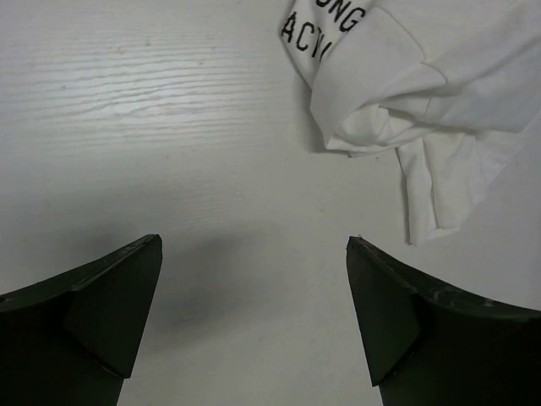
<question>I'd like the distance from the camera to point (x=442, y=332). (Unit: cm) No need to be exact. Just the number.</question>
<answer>7</answer>
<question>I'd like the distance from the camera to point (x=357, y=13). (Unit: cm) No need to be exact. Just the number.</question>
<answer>23</answer>
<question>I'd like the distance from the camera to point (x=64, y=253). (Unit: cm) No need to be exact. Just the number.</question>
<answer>21</answer>
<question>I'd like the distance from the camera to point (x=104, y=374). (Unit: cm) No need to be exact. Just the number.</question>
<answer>10</answer>
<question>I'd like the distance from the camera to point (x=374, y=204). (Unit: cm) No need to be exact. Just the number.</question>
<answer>30</answer>
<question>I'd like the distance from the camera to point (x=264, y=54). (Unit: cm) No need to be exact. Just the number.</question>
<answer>24</answer>
